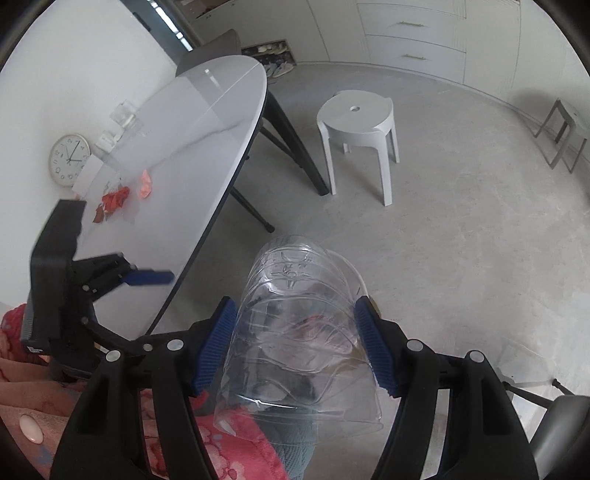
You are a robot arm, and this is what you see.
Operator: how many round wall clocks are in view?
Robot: one
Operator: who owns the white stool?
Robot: can't tell from the photo
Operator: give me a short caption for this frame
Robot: Gripper holding a clear plastic container above a grey floor
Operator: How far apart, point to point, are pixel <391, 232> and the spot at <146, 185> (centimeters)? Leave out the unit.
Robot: 92.4
